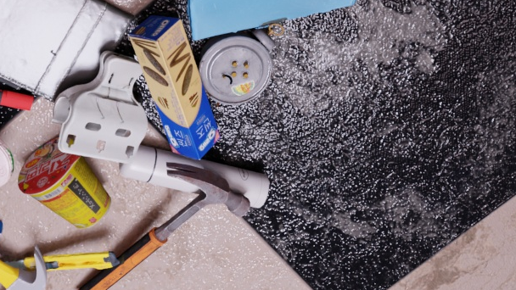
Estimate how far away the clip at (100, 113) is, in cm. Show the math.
Edges: (107, 51), (107, 160)
Real size across the view ≈ 15.0 cm
Apparent size = 160 - 51 = 109 px
Focal length ≈ 780 px
Depth = focal length · real size / apparent size = 780 · 15.0 / 109 = 107.3 cm
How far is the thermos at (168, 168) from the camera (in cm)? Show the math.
Edges: (121, 163), (267, 199)
Real size across the view ≈ 22.1 cm
Apparent size = √((267 - 121)² + (199 - 163)²) = 150 px
Depth = focal length · real size / apparent size = 780 · 22.1 / 150 = 114.9 cm
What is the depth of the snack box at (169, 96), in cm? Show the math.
Edges: (149, 16), (201, 158)
Real size across the view ≈ 20.7 cm
Apparent size = √((201 - 149)² + (158 - 16)²) = 151 px
Depth = focal length · real size / apparent size = 780 · 20.7 / 151 = 106.9 cm
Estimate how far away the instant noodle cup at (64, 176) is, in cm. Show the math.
Edges: (28, 155), (104, 214)
Real size across the view ≈ 13.7 cm
Apparent size = √((104 - 28)² + (214 - 155)²) = 96 px
Depth = focal length · real size / apparent size = 780 · 13.7 / 96 = 111.3 cm
